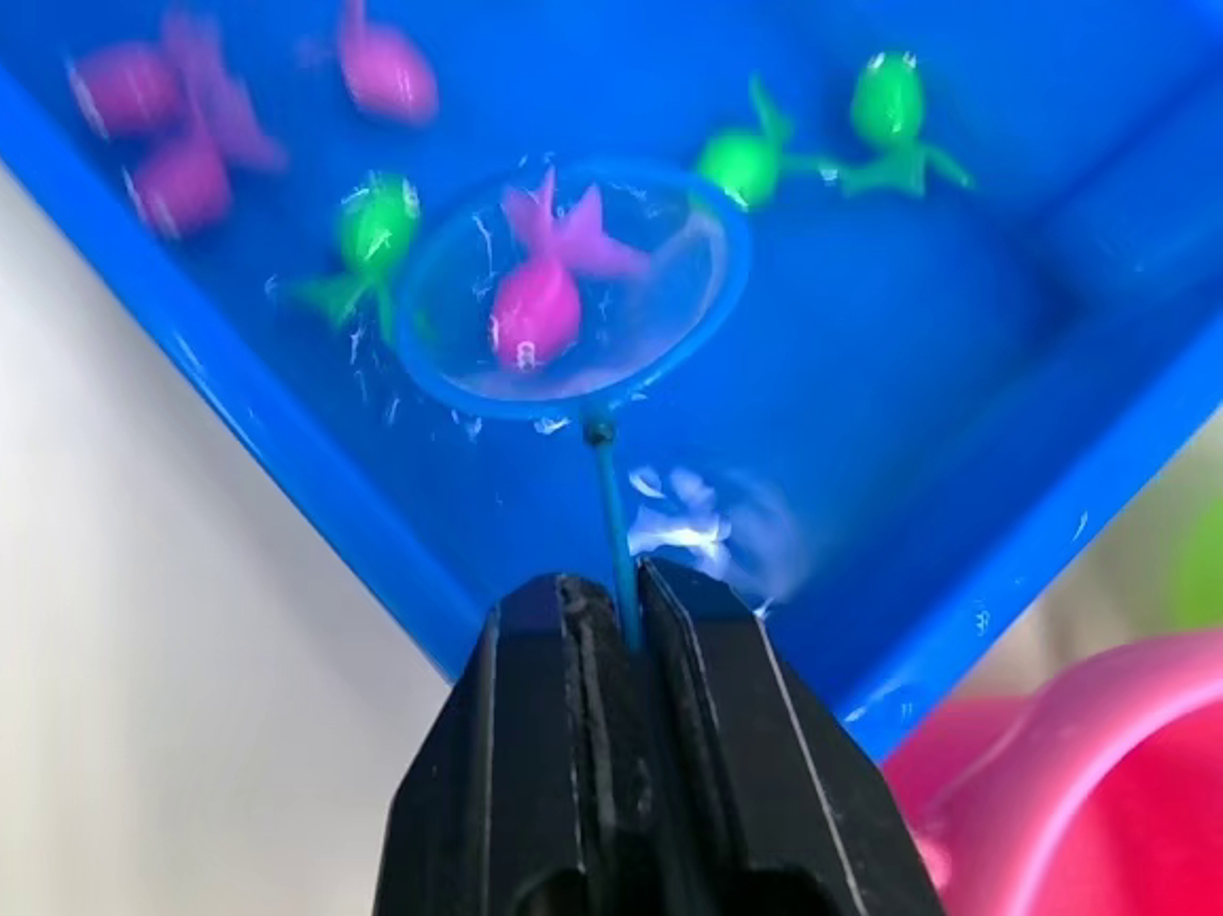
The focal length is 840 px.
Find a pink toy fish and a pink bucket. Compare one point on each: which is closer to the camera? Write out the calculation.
Pink toy fish: at (537, 306), depth: about 16.7 cm
Pink bucket: at (1060, 806), depth: about 12.4 cm
Compare the depths: 12.4 < 16.7
Answer: pink bucket
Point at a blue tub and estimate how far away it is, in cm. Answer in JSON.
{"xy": [867, 365], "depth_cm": 20.7}
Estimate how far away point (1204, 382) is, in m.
0.141
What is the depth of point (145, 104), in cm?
19.6
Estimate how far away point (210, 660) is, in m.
0.202
